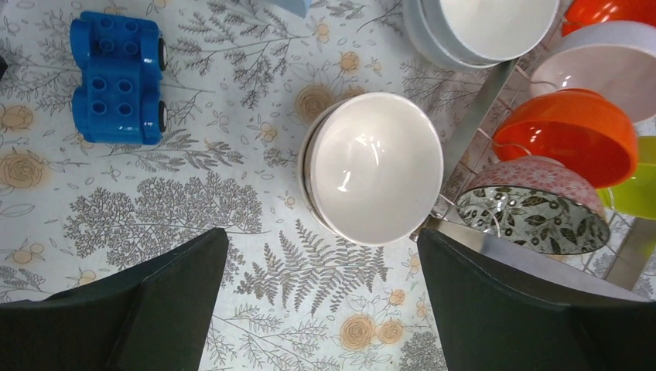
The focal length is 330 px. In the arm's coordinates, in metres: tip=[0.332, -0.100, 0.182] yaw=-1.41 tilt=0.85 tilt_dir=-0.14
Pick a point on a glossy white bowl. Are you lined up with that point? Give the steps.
Glossy white bowl: at (377, 161)
Spot straight below the gripper: (267, 196)
Gap right in the picture ≈ 0.092 m
Gap up in the picture ≈ 0.032 m
Picture right, in the arm's axes = (cos(yaw), sin(yaw)) = (cos(-1.41), sin(-1.41)) = (0.160, -0.987)
Picture up, in the arm's axes = (-sin(yaw), cos(yaw)) = (0.987, 0.160)
Move = gap right · picture right + gap up · picture up = 0.092 · (0.160, -0.987) + 0.032 · (0.987, 0.160) = (0.046, -0.086) m
Goal = tip + move = (0.332, -0.100) + (0.046, -0.086) = (0.378, -0.186) m
Distance to move = √(0.046² + (-0.086)²) = 0.098 m
Lined up (within 0.02 m)? 0.098 ≥ 0.02, so no
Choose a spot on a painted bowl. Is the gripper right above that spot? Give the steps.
Painted bowl: at (543, 202)
Spot straight below the gripper: (267, 196)
Gap right in the picture ≈ 0.255 m
Gap up in the picture ≈ -0.006 m
Picture right, in the arm's axes = (cos(yaw), sin(yaw)) = (cos(-1.41), sin(-1.41)) = (0.160, -0.987)
Picture up, in the arm's axes = (-sin(yaw), cos(yaw)) = (0.987, 0.160)
Move = gap right · picture right + gap up · picture up = 0.255 · (0.160, -0.987) + (-0.006) · (0.987, 0.160) = (0.035, -0.253) m
Goal = tip + move = (0.332, -0.100) + (0.035, -0.253) = (0.367, -0.353) m
Distance to move = √(0.035² + (-0.253)²) = 0.255 m
Lined up (within 0.02 m)? 0.255 ≥ 0.02, so no
